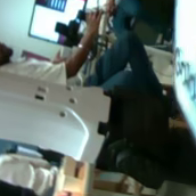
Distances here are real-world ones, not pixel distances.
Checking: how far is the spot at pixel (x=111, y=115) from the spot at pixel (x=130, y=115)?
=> 2 cm.
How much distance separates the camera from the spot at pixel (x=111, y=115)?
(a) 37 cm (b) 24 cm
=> a
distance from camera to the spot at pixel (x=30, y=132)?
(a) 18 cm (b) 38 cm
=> b
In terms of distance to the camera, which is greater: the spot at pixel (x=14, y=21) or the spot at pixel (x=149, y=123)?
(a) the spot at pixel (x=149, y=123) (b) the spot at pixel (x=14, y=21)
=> b
